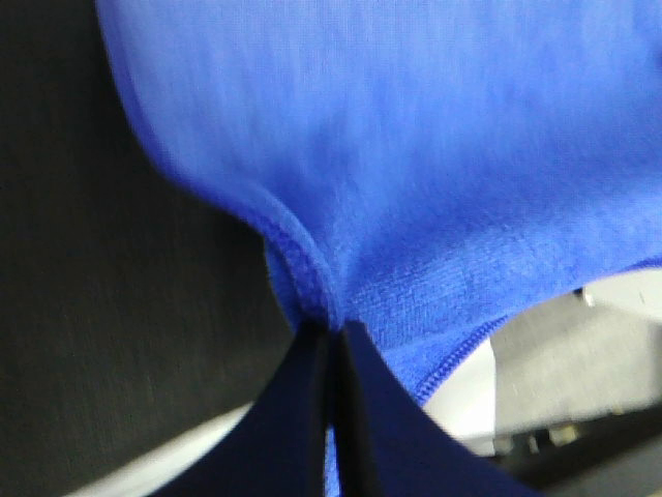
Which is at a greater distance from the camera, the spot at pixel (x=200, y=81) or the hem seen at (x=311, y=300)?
The spot at pixel (x=200, y=81).
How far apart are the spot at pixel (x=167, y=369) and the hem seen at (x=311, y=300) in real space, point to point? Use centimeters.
9.4 cm.
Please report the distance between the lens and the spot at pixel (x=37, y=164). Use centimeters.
15.2 cm.
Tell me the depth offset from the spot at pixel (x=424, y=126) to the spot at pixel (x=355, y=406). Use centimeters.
-10.6 cm.
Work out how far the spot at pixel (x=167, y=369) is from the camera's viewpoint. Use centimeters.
18.7 cm.
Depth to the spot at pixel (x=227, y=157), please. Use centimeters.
16.5 cm.
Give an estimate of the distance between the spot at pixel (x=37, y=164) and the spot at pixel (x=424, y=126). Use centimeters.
12.8 cm.
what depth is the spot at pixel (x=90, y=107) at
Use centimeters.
15.6 cm.
